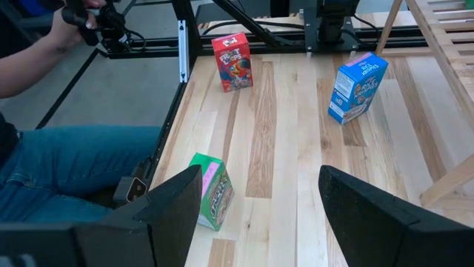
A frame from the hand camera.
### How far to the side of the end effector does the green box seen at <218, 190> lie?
left by 4.1 centimetres

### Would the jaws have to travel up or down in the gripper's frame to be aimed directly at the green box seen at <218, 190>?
down

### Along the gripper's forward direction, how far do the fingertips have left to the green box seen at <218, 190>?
20.3 centimetres

